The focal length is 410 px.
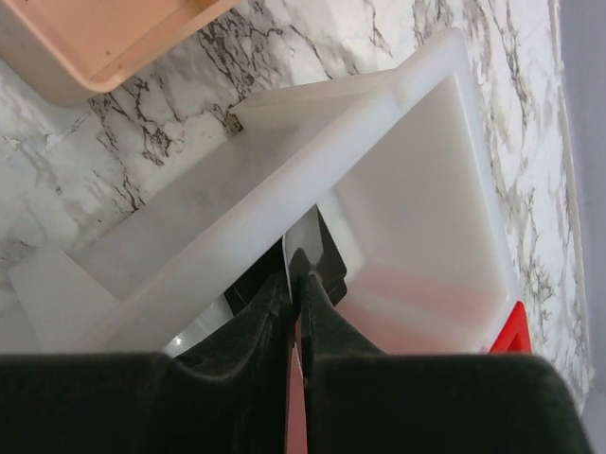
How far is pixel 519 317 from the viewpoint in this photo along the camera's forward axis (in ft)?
0.582

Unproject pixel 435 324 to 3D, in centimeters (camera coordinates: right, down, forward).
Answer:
(5.6, 4.2, 17.2)

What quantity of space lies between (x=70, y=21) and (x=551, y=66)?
0.385m

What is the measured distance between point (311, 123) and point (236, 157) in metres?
0.031

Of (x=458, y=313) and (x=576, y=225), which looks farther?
(x=576, y=225)

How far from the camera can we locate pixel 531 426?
2.9 centimetres

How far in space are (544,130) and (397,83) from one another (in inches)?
13.13

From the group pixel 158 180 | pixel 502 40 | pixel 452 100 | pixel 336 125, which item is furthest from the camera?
pixel 502 40

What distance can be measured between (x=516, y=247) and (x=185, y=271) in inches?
14.11

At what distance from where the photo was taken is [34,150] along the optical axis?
123 mm

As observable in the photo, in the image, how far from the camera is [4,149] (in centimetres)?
11.8

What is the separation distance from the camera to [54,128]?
0.125 m

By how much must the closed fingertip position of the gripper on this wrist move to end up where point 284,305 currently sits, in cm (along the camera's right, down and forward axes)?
(-0.3, 0.1, -4.0)

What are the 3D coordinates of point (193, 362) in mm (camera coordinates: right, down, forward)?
(-19, 24, 71)

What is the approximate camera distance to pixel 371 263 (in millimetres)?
216

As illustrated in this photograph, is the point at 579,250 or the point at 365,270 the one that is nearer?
the point at 365,270

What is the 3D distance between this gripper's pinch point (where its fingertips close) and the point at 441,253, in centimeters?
6.8

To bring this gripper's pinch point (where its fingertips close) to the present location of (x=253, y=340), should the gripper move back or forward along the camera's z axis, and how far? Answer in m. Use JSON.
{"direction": "back", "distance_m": 0.066}

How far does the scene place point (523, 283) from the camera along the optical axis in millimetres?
386

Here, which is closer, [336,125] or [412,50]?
[336,125]

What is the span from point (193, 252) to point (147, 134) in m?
0.084

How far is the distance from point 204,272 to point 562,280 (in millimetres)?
506

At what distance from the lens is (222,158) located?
0.150m

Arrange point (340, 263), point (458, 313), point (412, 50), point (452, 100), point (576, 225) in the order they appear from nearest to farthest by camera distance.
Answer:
1. point (452, 100)
2. point (458, 313)
3. point (340, 263)
4. point (412, 50)
5. point (576, 225)

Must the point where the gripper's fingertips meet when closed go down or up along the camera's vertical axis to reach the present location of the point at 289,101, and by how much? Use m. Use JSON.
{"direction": "up", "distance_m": 0.062}

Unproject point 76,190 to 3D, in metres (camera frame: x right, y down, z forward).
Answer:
(-0.072, -0.012, 0.131)

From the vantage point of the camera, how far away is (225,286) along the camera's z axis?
8.1 cm
